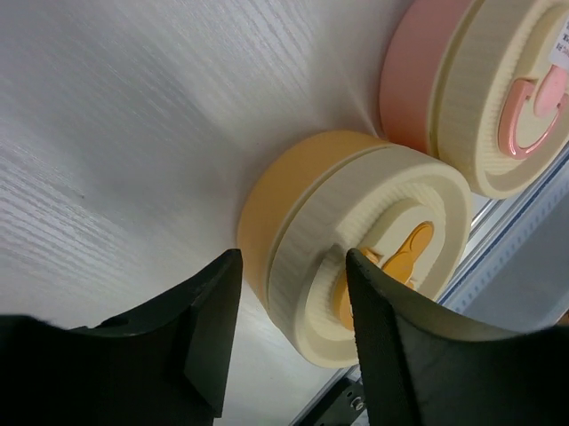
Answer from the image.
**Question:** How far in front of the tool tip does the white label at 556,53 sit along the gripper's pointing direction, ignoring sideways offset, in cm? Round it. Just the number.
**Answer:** 7

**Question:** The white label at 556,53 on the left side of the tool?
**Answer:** no

